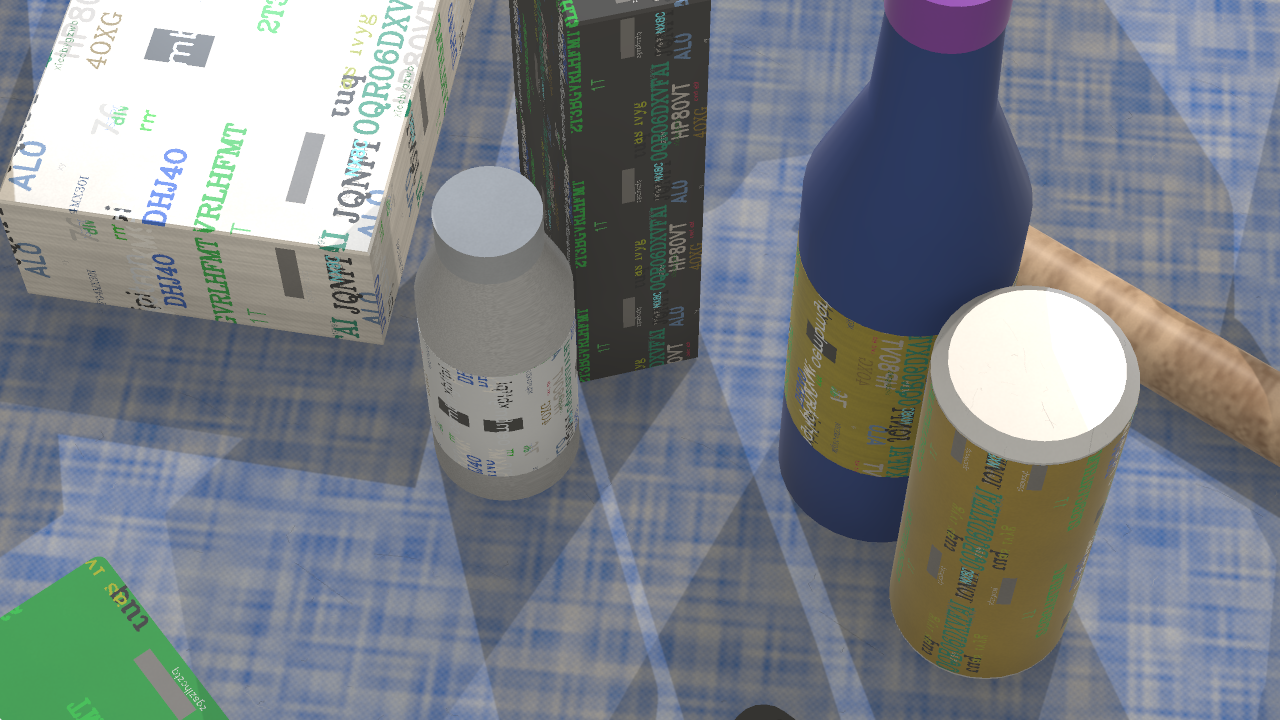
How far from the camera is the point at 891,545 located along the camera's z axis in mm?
771

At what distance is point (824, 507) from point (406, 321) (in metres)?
0.149

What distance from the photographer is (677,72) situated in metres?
0.681

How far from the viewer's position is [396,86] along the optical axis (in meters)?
0.799

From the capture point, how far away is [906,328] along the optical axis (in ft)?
2.202

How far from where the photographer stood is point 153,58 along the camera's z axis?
0.804 metres

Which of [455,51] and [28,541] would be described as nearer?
[28,541]

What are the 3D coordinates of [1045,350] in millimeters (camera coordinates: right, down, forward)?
(103, -2, 650)

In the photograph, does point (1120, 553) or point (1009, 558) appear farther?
point (1120, 553)

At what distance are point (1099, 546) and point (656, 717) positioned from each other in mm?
144

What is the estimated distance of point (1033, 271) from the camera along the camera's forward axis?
2.609 feet

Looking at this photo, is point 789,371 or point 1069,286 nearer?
point 789,371

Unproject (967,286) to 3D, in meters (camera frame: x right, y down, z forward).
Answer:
(0.084, -0.019, 0.658)

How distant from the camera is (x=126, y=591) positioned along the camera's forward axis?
762 mm

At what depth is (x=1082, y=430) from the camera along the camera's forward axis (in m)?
0.637

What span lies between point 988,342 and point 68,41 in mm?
325

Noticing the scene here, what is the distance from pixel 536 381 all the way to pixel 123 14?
0.197 metres
